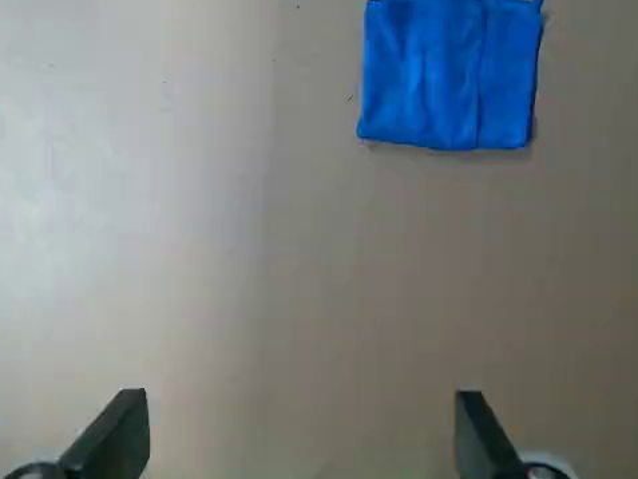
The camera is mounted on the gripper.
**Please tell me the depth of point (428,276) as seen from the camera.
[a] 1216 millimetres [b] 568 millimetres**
[b]

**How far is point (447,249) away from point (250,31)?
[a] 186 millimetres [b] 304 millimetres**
[b]

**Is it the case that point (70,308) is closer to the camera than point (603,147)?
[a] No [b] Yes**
[a]

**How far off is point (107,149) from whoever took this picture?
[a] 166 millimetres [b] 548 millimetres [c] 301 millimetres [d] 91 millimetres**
[b]

